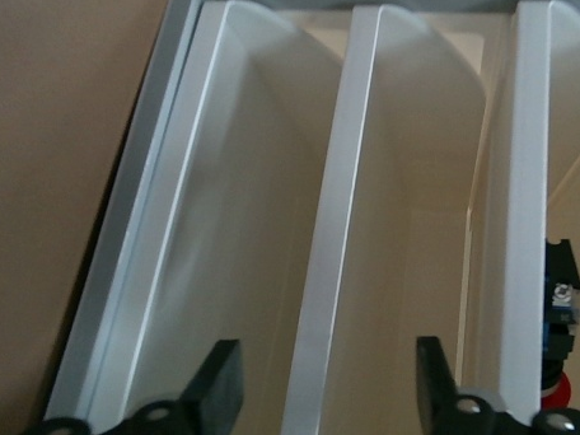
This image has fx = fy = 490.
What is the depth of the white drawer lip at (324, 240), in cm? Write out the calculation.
Physical span ≈ 1.2 cm
Opposite edges: (312, 239), (346, 244)
Apparent span = sqrt((346 - 312)^2 + (244 - 239)^2) = 34 px
Distance from the camera = focal length * physical span / apparent span = 490 * 1.2 / 34 = 17.3 cm
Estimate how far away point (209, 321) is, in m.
0.223
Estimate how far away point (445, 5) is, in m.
0.203
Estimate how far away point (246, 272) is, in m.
0.265
